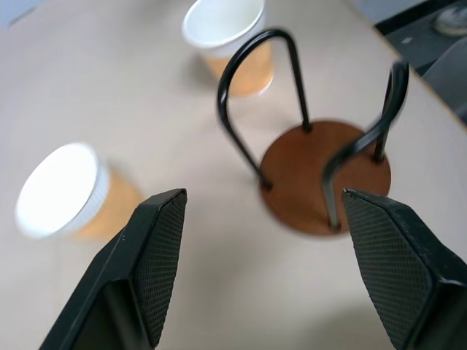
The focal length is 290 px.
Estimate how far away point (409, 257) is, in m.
0.065
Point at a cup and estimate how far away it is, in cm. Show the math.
Position in the image: (74, 196)
Endpoints: (43, 238), (107, 166)
Apparent size = √((107 − 43)² + (238 − 166)²) = 96 px
Actual size ≈ 7.4 cm
Distance from the camera = focal length × actual size ÷ apparent size = 290 × 7.4 ÷ 96 = 22.4 cm
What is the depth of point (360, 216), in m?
0.092
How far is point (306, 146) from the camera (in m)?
0.257
